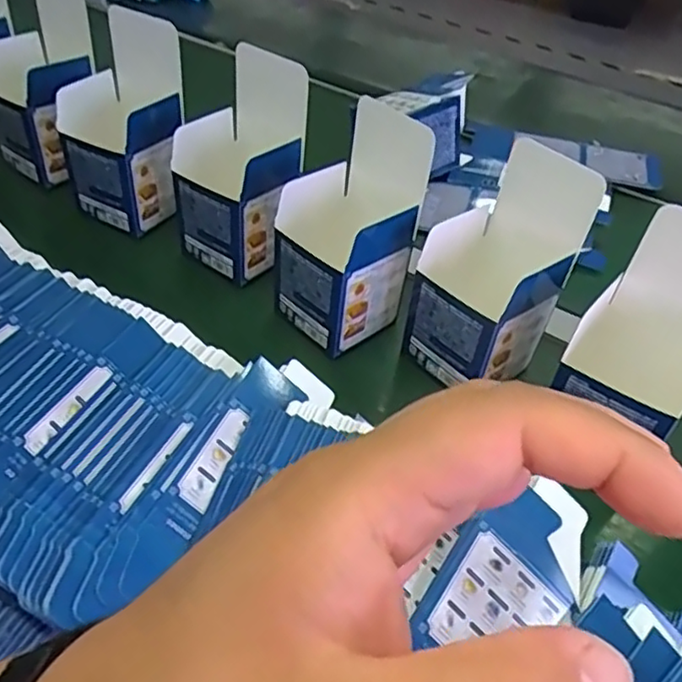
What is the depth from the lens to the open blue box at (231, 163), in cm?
59.0
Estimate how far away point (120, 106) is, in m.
0.579
